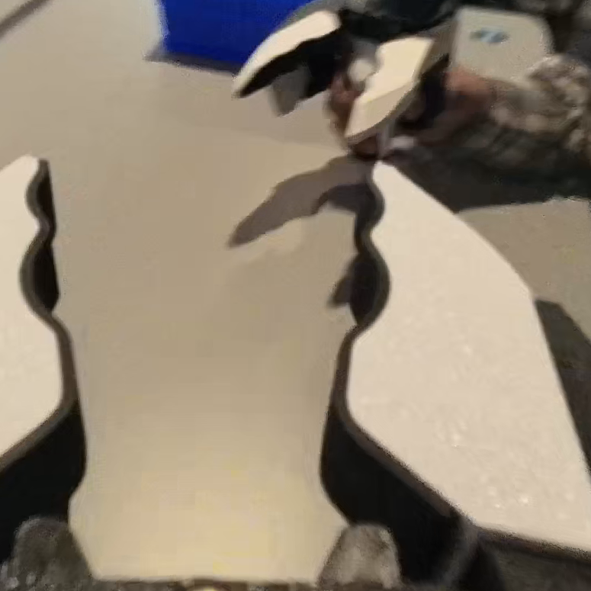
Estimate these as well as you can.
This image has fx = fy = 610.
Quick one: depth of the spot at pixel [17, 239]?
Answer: The camera is 93mm from the spot at pixel [17, 239].
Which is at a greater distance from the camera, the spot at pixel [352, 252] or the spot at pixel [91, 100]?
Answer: The spot at pixel [91, 100] is farther.
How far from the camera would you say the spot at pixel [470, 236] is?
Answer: 107mm from the camera.
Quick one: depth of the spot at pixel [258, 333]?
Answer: Close to 384mm.
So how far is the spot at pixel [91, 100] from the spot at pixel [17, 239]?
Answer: I get 500mm.
